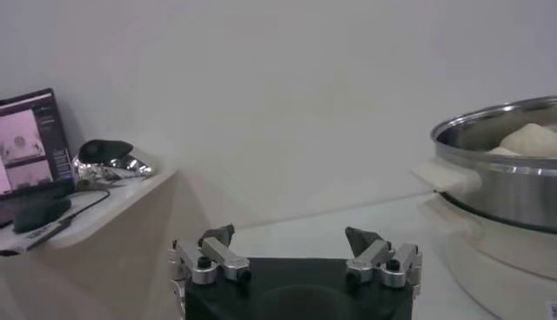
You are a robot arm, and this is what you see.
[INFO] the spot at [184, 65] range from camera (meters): 0.66
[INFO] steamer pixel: [505, 173]
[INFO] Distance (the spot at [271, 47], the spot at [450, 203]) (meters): 0.47
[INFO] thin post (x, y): not visible
